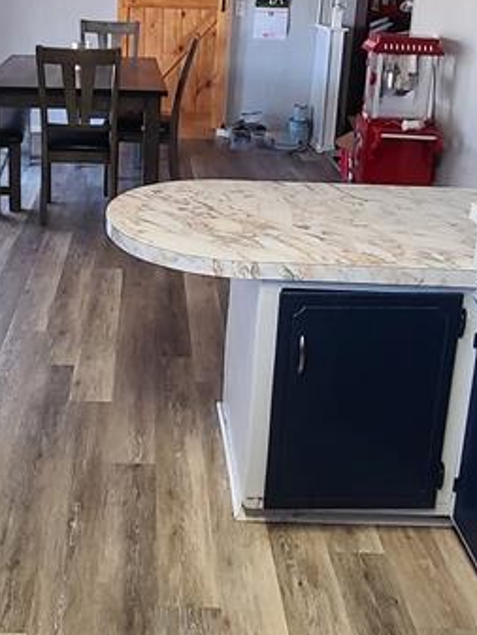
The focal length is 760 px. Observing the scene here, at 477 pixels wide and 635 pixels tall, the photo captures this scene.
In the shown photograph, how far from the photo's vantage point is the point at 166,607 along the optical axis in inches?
77.4

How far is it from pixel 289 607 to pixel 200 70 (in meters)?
4.99

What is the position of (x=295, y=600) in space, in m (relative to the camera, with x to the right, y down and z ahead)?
(0.12, 0.66, 2.04)

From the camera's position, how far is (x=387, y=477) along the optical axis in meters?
2.20

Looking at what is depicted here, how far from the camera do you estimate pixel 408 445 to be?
216cm

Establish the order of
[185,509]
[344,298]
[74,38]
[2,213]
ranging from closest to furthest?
[344,298], [185,509], [2,213], [74,38]

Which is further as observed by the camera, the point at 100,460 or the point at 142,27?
the point at 142,27

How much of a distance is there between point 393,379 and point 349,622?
566mm

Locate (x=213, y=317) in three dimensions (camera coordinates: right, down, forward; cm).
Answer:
(-11, -2, 338)

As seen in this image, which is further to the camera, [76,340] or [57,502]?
[76,340]

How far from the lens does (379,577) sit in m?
2.14

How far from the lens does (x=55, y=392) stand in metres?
2.72

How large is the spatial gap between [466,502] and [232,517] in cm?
61

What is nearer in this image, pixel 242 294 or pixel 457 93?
pixel 242 294

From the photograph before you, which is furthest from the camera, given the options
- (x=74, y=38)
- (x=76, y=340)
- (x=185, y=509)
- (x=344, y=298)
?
(x=74, y=38)

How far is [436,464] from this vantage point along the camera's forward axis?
2212mm

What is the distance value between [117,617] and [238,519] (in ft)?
1.50

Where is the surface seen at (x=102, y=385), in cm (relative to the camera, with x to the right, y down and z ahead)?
(-50, 23, 280)

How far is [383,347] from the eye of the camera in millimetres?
2008

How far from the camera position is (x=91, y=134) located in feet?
13.4

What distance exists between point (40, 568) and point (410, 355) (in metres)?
1.07

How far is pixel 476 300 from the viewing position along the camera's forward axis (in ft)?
6.51

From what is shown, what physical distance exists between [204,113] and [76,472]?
14.9 ft
